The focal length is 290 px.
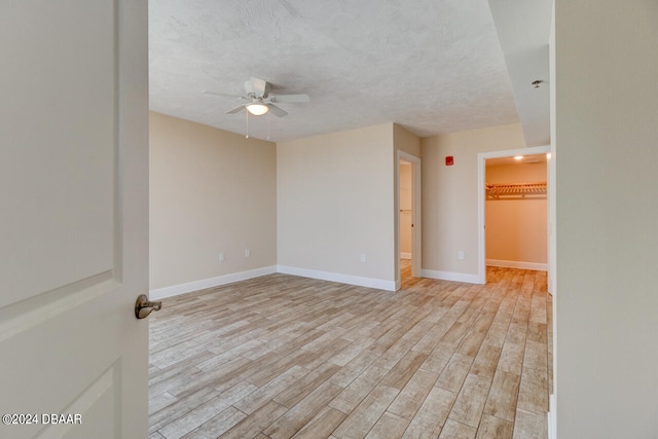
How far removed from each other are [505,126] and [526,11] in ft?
10.4

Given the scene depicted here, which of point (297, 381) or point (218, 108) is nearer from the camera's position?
point (297, 381)

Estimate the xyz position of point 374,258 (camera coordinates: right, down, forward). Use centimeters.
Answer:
(69, 59, 440)

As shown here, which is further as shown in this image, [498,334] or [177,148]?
[177,148]

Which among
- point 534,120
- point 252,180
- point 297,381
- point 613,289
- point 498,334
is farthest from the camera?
point 252,180

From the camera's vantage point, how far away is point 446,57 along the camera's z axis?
2.38 meters

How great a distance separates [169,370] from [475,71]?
3535 mm

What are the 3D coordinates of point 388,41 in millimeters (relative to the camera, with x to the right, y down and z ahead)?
(439, -1321, 2154)

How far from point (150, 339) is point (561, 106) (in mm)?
3342

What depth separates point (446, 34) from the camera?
81.7 inches

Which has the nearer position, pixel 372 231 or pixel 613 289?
pixel 613 289

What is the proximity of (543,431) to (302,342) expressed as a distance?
171cm

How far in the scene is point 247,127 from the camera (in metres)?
4.45

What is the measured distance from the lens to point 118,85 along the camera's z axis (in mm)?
679

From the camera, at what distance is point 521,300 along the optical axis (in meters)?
3.72

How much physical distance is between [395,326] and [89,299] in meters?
2.75

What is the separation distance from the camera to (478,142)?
14.9 ft

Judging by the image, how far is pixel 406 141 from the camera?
459 cm

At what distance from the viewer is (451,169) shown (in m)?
4.79

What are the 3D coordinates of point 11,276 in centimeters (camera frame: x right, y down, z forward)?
(-46, 8, 42)

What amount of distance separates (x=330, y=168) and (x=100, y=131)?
4.35 metres

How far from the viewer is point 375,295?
4.00 m

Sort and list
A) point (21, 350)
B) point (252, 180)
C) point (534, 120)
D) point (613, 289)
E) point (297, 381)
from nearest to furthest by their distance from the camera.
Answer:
point (21, 350)
point (613, 289)
point (297, 381)
point (534, 120)
point (252, 180)
